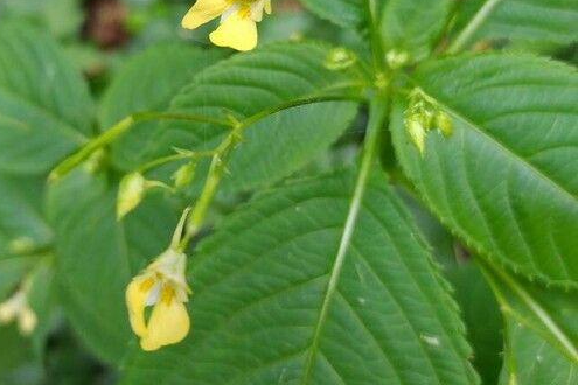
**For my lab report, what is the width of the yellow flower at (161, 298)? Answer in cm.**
0.8

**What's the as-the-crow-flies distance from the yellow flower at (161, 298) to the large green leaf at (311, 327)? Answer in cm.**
2.6

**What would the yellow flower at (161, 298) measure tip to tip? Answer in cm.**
1.9

